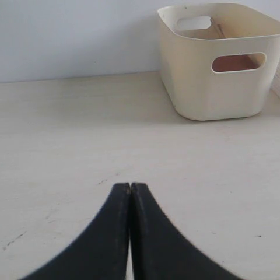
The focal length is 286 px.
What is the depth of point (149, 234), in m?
0.078
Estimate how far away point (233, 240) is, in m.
0.299
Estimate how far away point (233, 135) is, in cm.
45.3
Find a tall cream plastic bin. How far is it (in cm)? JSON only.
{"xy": [218, 88], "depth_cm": 44.9}
